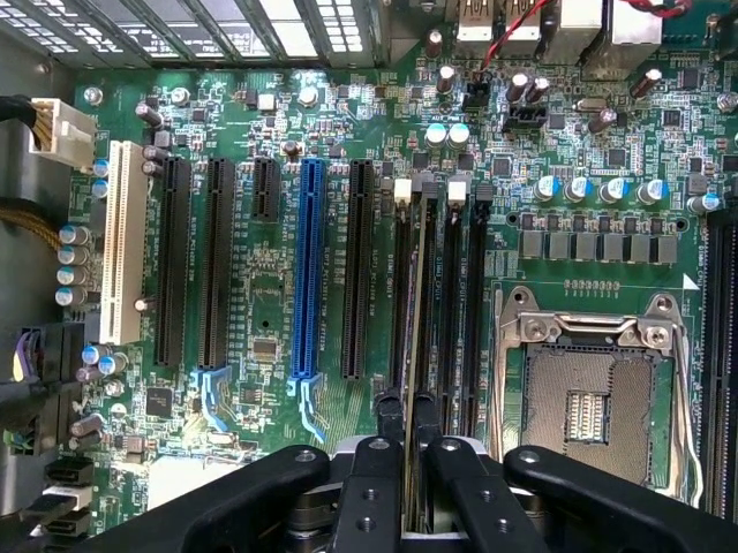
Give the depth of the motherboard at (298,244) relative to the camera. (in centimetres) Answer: 18.8 centimetres
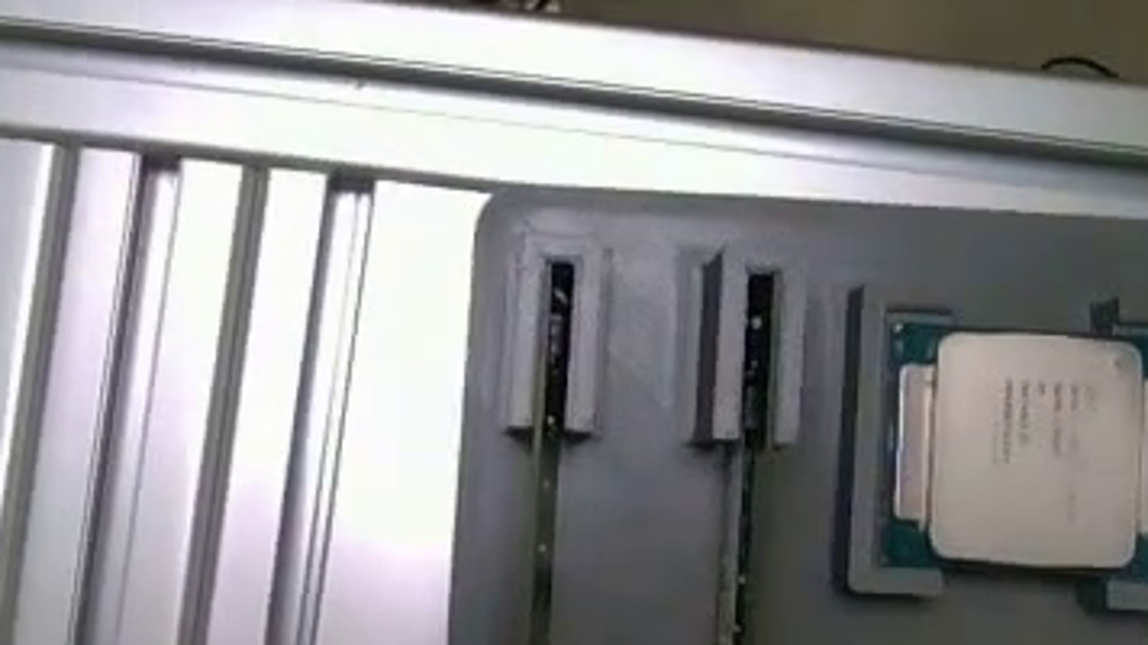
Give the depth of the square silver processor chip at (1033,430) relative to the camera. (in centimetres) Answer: 22.8 centimetres
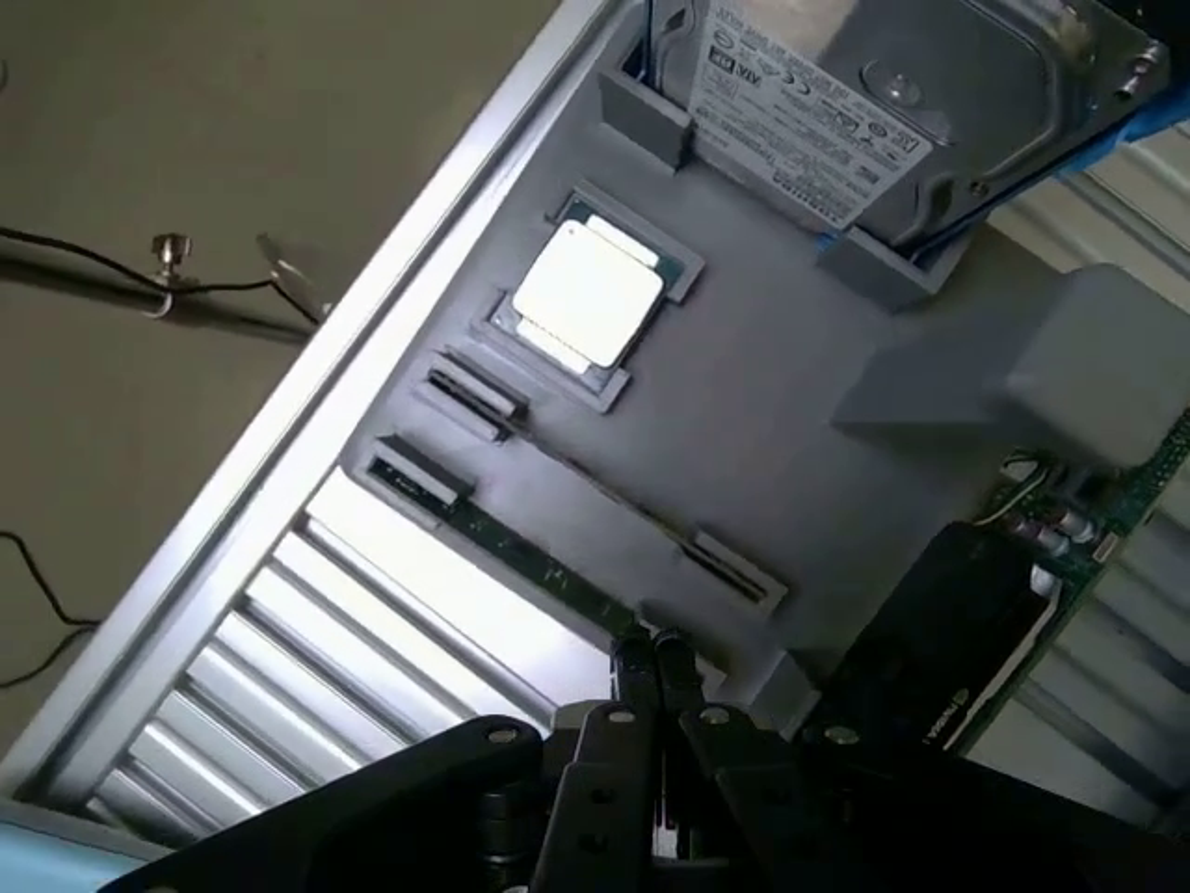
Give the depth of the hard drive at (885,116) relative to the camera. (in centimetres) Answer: 16.7 centimetres
